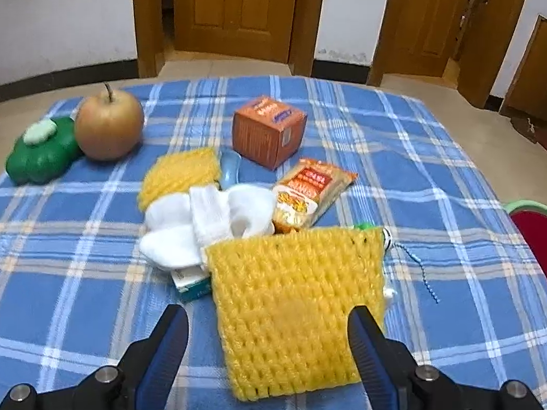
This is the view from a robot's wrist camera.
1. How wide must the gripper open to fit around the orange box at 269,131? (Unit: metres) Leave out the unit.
0.064
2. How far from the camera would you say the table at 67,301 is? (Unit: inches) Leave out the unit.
7.1
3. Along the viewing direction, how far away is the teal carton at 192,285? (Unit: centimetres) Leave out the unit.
18.3
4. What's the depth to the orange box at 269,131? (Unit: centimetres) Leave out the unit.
25.5
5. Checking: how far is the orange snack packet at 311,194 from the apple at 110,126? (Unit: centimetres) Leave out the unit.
17.9
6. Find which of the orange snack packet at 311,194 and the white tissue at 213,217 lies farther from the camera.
orange snack packet
